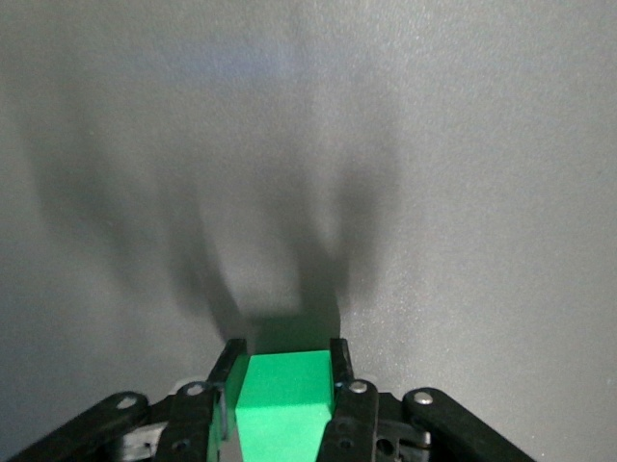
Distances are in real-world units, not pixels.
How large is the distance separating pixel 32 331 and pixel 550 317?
23.1 centimetres

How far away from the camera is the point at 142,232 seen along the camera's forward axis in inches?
6.03

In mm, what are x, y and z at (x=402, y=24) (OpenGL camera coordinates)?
(32, 74, -129)

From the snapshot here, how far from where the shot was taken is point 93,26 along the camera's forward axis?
13.1 centimetres

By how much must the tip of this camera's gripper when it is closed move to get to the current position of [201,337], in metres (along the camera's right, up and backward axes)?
(-0.039, 0.016, -0.003)

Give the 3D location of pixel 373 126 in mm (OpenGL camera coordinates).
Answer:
(23, 41, -139)

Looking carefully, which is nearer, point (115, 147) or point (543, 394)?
point (115, 147)

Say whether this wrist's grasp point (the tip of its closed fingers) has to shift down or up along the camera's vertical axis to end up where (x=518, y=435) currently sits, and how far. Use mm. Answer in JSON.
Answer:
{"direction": "down", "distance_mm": 35}

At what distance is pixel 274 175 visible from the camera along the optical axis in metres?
0.146

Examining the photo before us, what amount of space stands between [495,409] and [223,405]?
13.0 cm

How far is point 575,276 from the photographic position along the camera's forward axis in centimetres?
15.5

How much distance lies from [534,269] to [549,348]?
4.1cm

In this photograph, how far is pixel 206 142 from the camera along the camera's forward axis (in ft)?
0.467

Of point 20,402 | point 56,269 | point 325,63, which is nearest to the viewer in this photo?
point 325,63

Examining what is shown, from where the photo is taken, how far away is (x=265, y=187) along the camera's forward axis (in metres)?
0.147

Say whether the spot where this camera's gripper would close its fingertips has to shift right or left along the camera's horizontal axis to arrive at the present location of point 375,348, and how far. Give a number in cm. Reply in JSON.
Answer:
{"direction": "right", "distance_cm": 3.9}

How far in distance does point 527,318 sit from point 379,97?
0.373 ft

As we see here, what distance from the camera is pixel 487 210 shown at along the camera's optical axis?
0.148m

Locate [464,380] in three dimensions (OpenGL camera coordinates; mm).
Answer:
(70, -67, -171)

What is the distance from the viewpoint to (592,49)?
13.0 centimetres

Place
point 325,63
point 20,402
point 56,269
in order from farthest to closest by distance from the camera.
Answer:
point 20,402 > point 56,269 > point 325,63

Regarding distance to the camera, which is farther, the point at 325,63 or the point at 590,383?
the point at 590,383

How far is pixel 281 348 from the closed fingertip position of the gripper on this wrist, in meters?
0.012

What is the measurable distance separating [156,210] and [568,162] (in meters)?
0.162

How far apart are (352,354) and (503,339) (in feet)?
0.221

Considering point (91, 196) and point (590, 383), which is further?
point (590, 383)

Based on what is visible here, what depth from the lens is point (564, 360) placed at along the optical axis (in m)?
0.167
